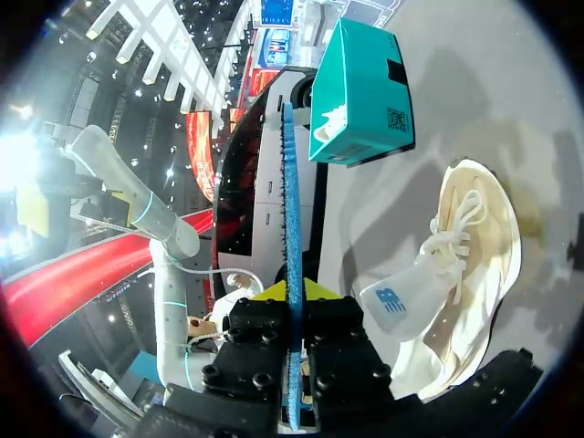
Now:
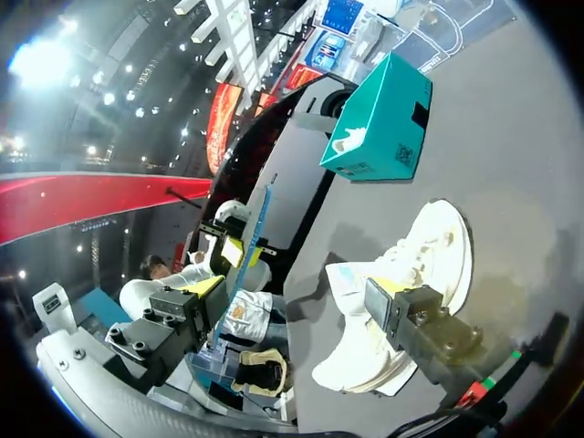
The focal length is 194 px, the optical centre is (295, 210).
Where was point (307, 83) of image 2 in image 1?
[269, 84]
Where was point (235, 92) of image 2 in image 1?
[204, 117]
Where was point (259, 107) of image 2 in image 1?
[232, 123]
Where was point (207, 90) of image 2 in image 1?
[177, 125]
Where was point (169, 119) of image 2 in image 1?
[151, 165]
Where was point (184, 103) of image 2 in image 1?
[160, 145]
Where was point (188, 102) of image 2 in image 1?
[163, 143]
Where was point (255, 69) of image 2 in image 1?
[215, 89]
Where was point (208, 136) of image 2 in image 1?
[194, 168]
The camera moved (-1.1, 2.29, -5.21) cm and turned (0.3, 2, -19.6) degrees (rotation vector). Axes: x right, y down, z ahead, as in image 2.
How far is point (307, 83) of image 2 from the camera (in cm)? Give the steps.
Same point in image 1: (269, 84)
Lens distortion: too large to triangulate
Depth by eye ≈ 247.3 cm
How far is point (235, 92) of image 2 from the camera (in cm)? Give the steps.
Same point in image 1: (204, 117)
Lens distortion: too large to triangulate
Depth by eye ≈ 539.6 cm
